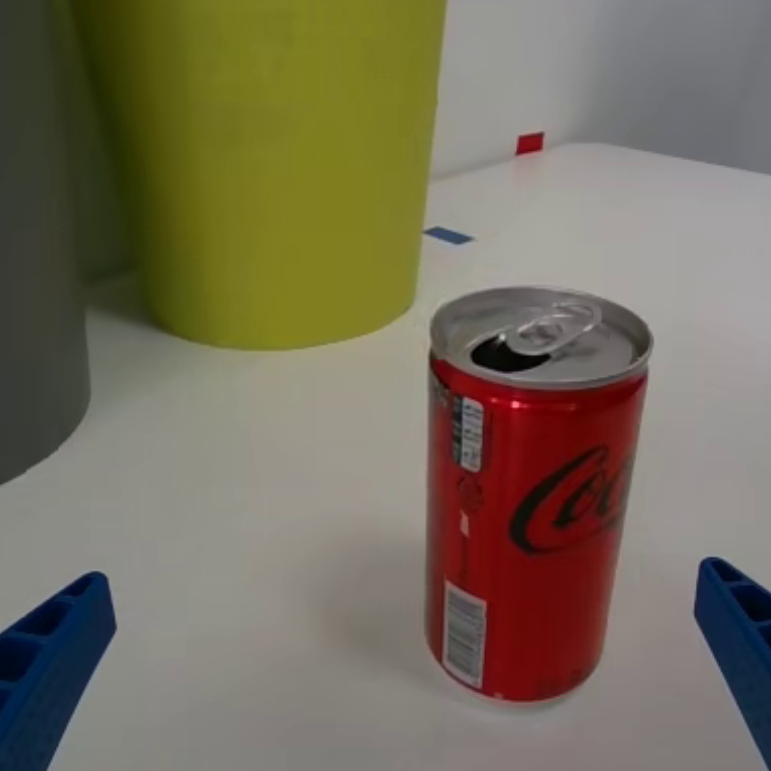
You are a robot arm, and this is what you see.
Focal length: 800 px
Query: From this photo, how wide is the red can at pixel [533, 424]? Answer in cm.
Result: About 4.8 centimeters, judging by the image.
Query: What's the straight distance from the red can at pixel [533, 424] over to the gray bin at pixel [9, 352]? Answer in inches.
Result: About 8.4 inches.
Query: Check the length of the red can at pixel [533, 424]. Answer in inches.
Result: It's 4.3 inches long.
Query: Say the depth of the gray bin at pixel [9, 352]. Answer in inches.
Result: Approximately 11.5 inches.
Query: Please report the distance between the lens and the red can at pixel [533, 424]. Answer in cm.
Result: Looks like 17.2 centimeters.
